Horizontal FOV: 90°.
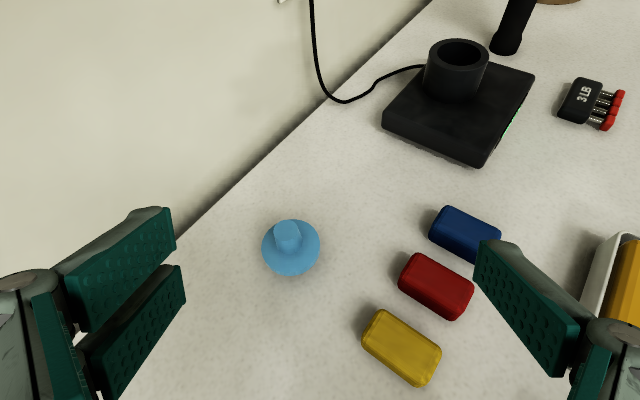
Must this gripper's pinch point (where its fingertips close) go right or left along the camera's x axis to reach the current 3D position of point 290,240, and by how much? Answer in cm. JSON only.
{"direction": "left", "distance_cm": 3.3}

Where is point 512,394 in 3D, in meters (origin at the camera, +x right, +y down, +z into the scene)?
(0.181, 0.183, 0.301)

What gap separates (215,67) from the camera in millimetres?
370

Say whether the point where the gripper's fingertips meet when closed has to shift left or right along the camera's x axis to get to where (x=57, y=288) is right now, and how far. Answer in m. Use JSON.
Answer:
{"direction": "left", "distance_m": 0.068}

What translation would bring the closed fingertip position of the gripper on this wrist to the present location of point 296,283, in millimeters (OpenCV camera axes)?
(-30, 75, 247)

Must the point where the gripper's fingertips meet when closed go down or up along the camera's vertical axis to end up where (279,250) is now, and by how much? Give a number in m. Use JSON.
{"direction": "down", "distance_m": 0.033}

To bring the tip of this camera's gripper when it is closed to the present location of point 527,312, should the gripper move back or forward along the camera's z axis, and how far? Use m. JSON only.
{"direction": "back", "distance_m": 0.034}

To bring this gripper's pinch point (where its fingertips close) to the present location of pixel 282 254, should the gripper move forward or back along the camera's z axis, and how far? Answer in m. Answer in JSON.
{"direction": "forward", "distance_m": 0.224}

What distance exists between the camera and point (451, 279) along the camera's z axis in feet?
1.070

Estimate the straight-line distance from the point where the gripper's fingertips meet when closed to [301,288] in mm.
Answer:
257

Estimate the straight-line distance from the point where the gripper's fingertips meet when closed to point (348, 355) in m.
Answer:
0.244

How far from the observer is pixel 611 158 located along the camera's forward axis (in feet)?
1.461

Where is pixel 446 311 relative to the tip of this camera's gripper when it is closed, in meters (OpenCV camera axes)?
(0.125, 0.088, 0.190)

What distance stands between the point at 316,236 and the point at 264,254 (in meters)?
0.062

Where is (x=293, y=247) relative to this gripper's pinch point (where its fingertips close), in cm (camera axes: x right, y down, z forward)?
(-3.1, 2.8, 21.5)

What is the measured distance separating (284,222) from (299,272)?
5.8cm

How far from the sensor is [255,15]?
0.381 metres

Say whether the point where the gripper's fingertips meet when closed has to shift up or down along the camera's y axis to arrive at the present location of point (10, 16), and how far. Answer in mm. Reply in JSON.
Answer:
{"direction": "up", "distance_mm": 149}

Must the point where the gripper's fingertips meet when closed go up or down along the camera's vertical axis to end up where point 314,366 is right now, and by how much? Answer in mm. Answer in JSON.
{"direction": "down", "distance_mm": 147}

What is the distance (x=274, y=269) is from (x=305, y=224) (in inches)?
2.52
